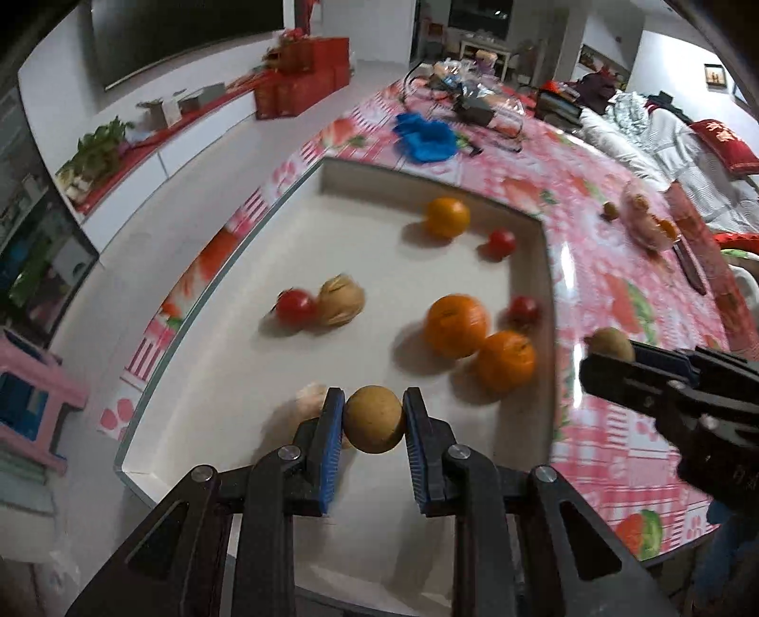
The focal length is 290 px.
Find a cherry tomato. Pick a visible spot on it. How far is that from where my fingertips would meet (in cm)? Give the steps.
Where the fingertips would meet: pixel (371, 399), depth ≈ 13.1 cm
Cherry tomato: pixel (296, 305), depth ≈ 16.5 cm
Forward = object depth - fingertip depth = 16.5 - 13.1 = 3.4 cm
Right of the fingertips ≈ -4.4 cm
Down from the fingertips ≈ -4.5 cm
Straight-line distance = √(forward² + right² + down²) = √(3.4² + (-4.4)² + (-4.5)²) = 7.2 cm
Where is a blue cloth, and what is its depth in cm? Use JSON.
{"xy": [428, 140], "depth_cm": 32.4}
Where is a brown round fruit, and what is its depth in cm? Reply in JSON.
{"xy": [373, 414], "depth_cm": 10.3}
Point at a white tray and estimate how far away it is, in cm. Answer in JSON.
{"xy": [217, 403], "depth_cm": 15.2}
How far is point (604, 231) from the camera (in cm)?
27.9
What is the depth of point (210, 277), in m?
0.179
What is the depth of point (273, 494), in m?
0.061
